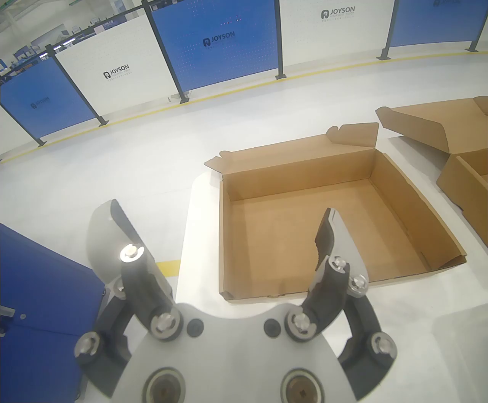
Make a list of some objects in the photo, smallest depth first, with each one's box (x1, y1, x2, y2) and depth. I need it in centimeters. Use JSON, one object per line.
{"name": "open cardboard box", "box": [205, 123, 466, 300], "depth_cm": 39.4}
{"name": "white partition panel", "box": [280, 0, 394, 66], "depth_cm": 219.3}
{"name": "blue partition panel", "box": [153, 0, 278, 90], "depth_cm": 225.1}
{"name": "white partition panel", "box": [57, 15, 177, 115], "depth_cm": 239.6}

